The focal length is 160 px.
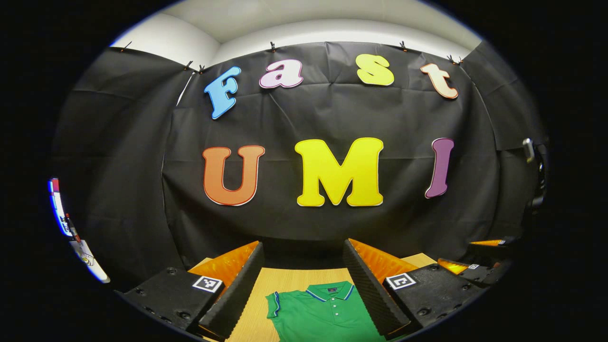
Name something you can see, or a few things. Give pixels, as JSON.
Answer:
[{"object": "green shirt", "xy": [323, 313]}]

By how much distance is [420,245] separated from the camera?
508 millimetres
